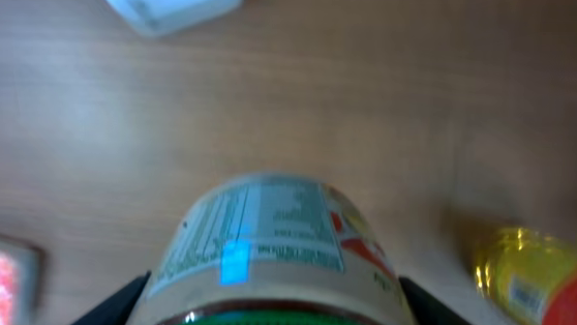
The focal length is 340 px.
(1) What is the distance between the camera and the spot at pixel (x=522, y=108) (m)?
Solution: 0.268m
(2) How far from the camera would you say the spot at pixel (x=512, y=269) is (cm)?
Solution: 23.9cm
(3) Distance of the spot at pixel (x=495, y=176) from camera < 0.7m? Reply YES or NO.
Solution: YES
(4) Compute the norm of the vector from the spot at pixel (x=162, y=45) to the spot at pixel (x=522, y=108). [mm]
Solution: 288mm
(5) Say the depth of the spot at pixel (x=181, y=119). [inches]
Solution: 10.7in
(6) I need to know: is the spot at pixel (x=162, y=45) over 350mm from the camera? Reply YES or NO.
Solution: NO
